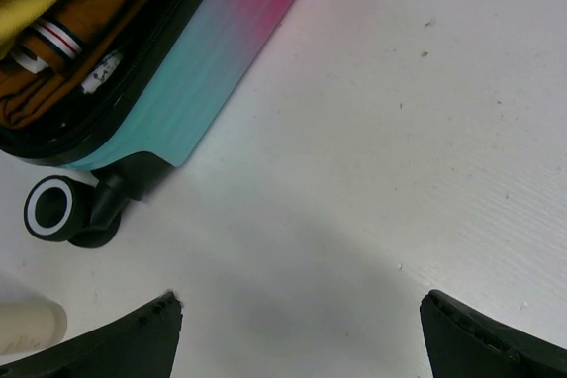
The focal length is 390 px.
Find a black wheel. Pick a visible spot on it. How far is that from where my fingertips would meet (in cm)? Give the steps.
Where the fingertips would meet: pixel (297, 301), depth ≈ 14.9 cm
Black wheel: pixel (56, 203), depth ≈ 30.6 cm
Forward = object depth − fingertip depth = 30.6 − 14.9 = 15.7 cm
Right of the fingertips ≈ -19.3 cm
Down from the fingertips ≈ -5.2 cm
Total distance = √(forward² + right² + down²) = √(15.7² + (-19.3)² + (-5.2)²) = 25.4 cm
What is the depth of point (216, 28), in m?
0.255
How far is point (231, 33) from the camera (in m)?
0.274
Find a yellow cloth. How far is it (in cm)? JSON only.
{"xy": [4, 17], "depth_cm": 23.6}
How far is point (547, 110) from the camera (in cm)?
28.8
